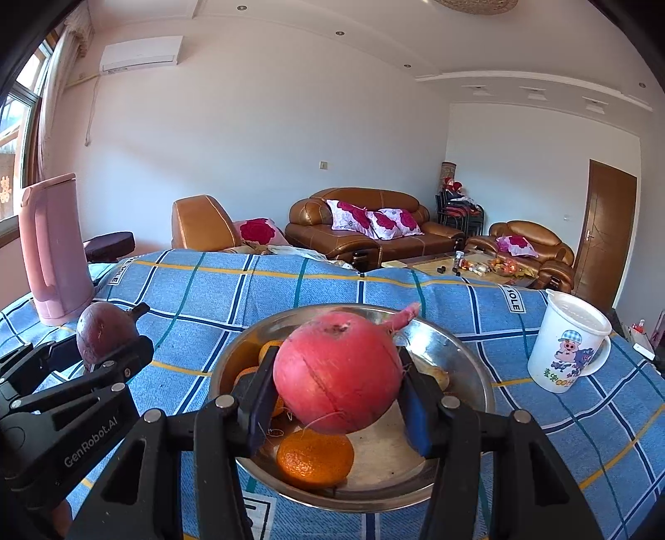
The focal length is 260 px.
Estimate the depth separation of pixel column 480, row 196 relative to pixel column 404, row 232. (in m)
~0.81 metres

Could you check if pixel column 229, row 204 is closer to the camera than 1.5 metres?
No

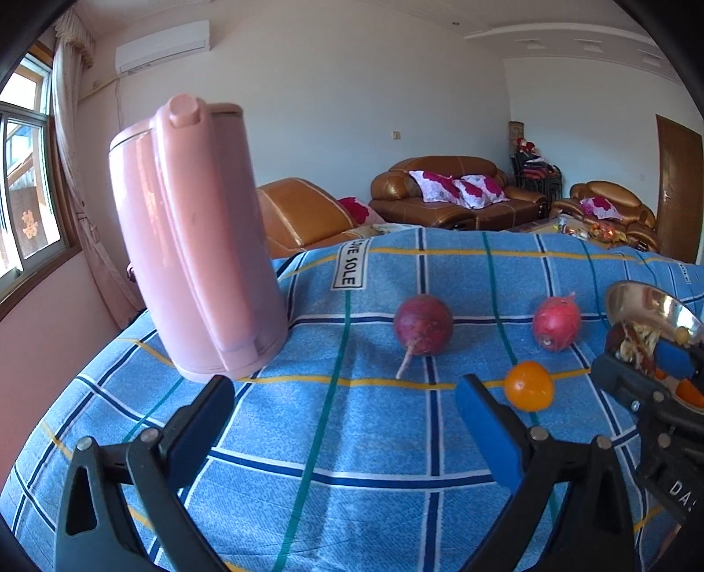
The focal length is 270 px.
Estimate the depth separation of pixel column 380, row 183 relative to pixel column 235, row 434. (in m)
~2.19 metres

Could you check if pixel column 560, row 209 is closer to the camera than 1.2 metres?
No

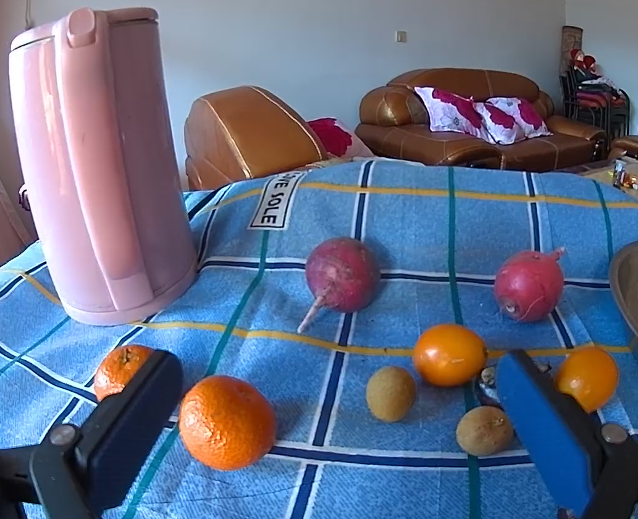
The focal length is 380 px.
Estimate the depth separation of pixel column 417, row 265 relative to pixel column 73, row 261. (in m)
~0.06 metres

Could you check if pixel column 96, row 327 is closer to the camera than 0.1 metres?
No

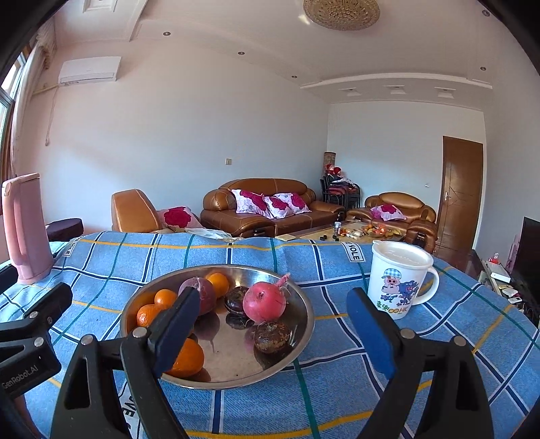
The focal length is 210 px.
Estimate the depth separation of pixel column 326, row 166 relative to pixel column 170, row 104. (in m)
~2.07 metres

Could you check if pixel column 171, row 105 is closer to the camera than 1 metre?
No

